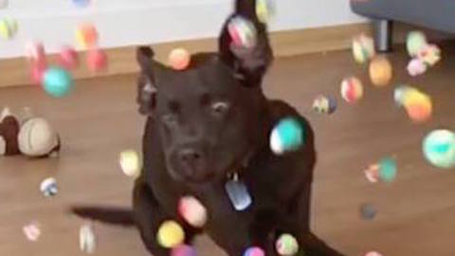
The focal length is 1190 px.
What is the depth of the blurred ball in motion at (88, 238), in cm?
201.8
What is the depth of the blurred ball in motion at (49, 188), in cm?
221.8
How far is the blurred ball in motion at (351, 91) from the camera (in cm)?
181.8
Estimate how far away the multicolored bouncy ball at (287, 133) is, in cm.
174.6
